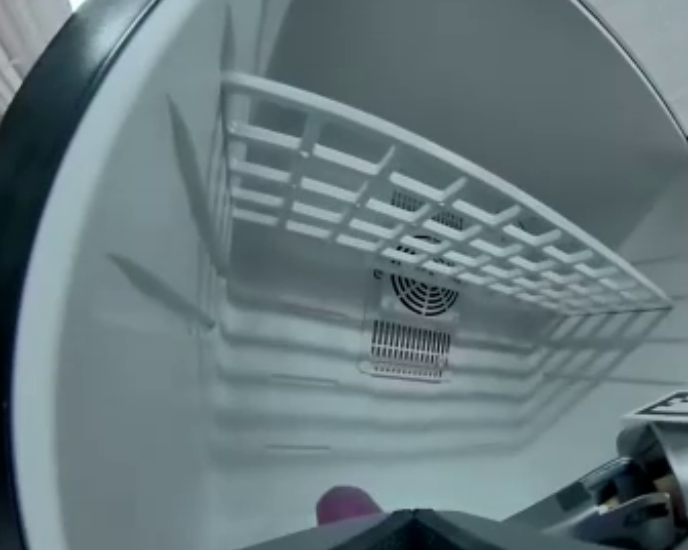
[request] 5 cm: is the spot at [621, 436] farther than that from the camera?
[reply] yes
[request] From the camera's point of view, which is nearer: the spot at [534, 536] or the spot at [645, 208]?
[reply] the spot at [534, 536]
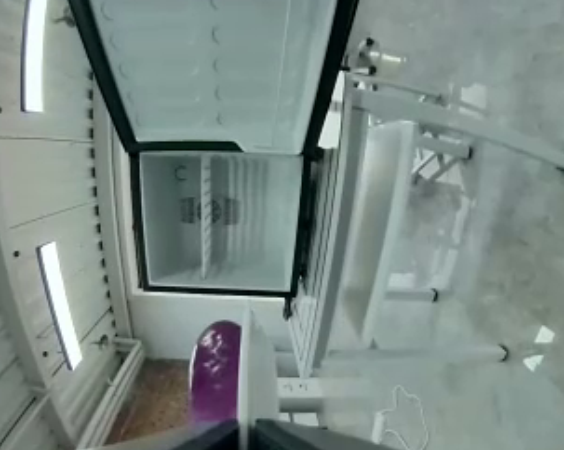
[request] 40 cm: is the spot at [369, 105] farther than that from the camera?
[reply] yes
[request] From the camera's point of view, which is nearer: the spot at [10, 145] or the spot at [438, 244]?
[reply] the spot at [438, 244]
